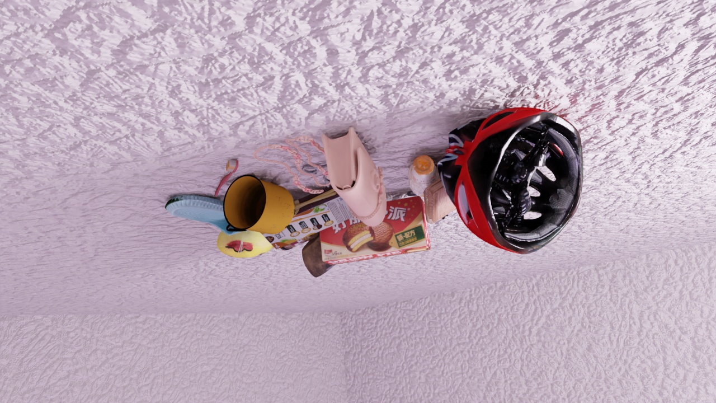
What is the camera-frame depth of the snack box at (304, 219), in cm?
106.0
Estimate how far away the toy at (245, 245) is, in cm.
123.0
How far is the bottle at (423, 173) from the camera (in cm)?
93.6
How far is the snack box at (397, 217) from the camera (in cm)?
113.2
